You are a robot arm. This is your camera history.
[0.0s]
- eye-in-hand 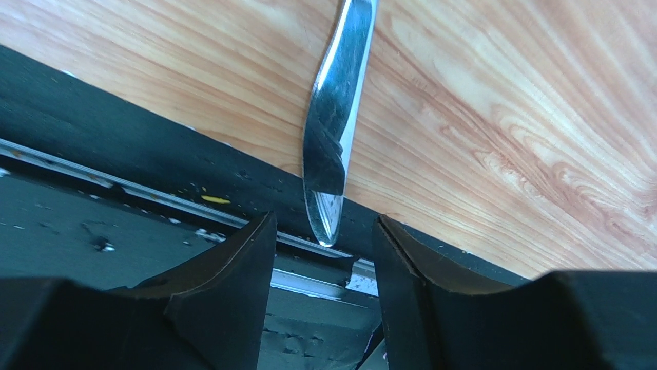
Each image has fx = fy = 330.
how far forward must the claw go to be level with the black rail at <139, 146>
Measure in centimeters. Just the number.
1.1
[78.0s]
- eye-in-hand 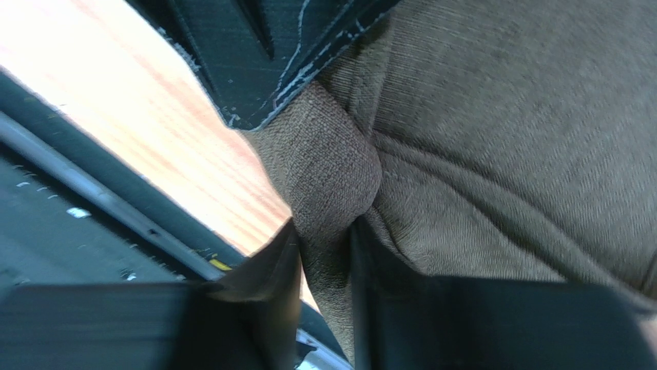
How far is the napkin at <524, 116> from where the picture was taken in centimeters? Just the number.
12.8
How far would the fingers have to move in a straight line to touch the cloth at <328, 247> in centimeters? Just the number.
2.6
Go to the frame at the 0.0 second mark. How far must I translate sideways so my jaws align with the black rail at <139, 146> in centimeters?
left: 7.2
